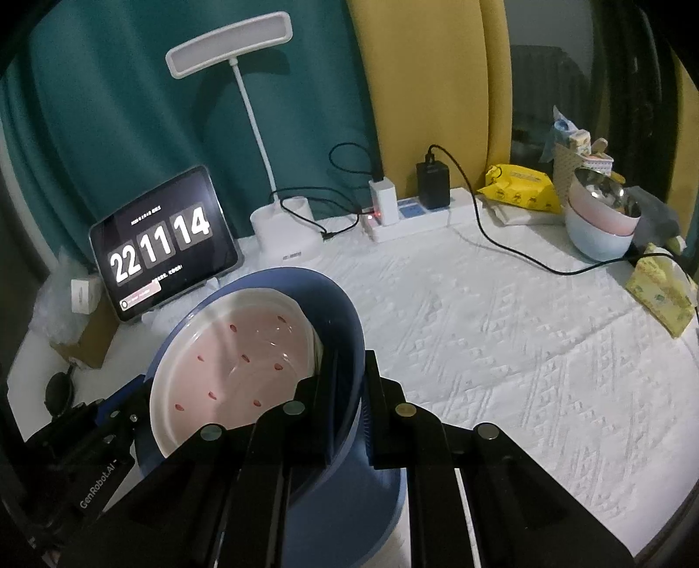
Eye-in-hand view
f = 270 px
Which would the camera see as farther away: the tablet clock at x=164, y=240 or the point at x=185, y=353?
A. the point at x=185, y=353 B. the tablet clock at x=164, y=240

B

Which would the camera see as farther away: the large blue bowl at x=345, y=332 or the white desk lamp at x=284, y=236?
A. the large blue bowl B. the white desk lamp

B

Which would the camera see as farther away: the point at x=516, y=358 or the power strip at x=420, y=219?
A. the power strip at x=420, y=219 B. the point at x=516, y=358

A

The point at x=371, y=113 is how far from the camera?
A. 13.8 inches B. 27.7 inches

A

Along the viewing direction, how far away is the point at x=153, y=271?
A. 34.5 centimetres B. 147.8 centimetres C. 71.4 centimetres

A

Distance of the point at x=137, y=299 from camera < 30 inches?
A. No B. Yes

B

